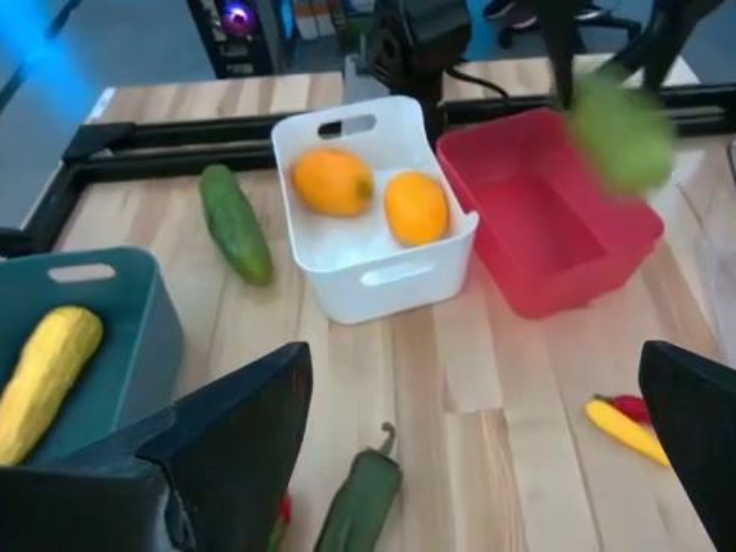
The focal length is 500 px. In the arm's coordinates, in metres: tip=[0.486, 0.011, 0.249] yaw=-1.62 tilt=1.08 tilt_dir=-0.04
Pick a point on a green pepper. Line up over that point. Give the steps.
Green pepper: at (359, 508)
Going straight down, the gripper lands: below the image
Offset right in the image ≈ -0.060 m
Offset up in the image ≈ 0.038 m
Image right, in the arm's axes = (cos(yaw), sin(yaw)) = (cos(-1.62), sin(-1.62)) = (-0.049, -0.999)
Image up, in the arm's axes = (-sin(yaw), cos(yaw)) = (0.999, -0.049)
Move = offset right × image right + offset up × image up = -0.060 × (-0.049, -0.999) + 0.038 × (0.999, -0.049) = (0.041, 0.058) m
New position = tip + move = (0.486, 0.011) + (0.041, 0.058) = (0.527, 0.069) m
Distance to move = √(0.041² + 0.058²) = 0.071 m
Lined up to begin with (within 0.02 m)? 0.071 ≥ 0.02, so no
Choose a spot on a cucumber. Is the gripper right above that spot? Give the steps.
Cucumber: at (230, 215)
Going straight down, the gripper lands: below the image
Offset right in the image ≈ -0.197 m
Offset up in the image ≈ 0.285 m
Image right, in the arm's axes = (cos(yaw), sin(yaw)) = (cos(-1.62), sin(-1.62)) = (-0.049, -0.999)
Image up, in the arm's axes = (-sin(yaw), cos(yaw)) = (0.999, -0.049)
Move = offset right × image right + offset up × image up = -0.197 × (-0.049, -0.999) + 0.285 × (0.999, -0.049) = (0.294, 0.183) m
New position = tip + move = (0.486, 0.011) + (0.294, 0.183) = (0.780, 0.194) m
Distance to move = √(0.294² + 0.183²) = 0.346 m
Lined up (within 0.02 m)? 0.346 ≥ 0.02, so no
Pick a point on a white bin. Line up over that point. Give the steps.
White bin: at (376, 278)
Going straight down, the gripper lands: below the image
Offset right in the image ≈ -0.056 m
Offset up in the image ≈ 0.191 m
Image right, in the arm's axes = (cos(yaw), sin(yaw)) = (cos(-1.62), sin(-1.62)) = (-0.049, -0.999)
Image up, in the arm's axes = (-sin(yaw), cos(yaw)) = (0.999, -0.049)
Move = offset right × image right + offset up × image up = -0.056 × (-0.049, -0.999) + 0.191 × (0.999, -0.049) = (0.194, 0.047) m
New position = tip + move = (0.486, 0.011) + (0.194, 0.047) = (0.680, 0.058) m
Distance to move = √(0.194² + 0.047²) = 0.200 m
Lined up to begin with (within 0.02 m)? 0.200 ≥ 0.02, so no
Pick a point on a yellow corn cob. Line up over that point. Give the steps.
Yellow corn cob: at (66, 336)
Going straight down, the gripper lands: below the image
Offset right in the image ≈ -0.289 m
Offset up in the image ≈ 0.158 m
Image right, in the arm's axes = (cos(yaw), sin(yaw)) = (cos(-1.62), sin(-1.62)) = (-0.049, -0.999)
Image up, in the arm's axes = (-sin(yaw), cos(yaw)) = (0.999, -0.049)
Move = offset right × image right + offset up × image up = -0.289 × (-0.049, -0.999) + 0.158 × (0.999, -0.049) = (0.172, 0.281) m
New position = tip + move = (0.486, 0.011) + (0.172, 0.281) = (0.658, 0.292) m
Distance to move = √(0.172² + 0.281²) = 0.329 m
Lined up to begin with (within 0.02 m)? 0.329 ≥ 0.02, so no
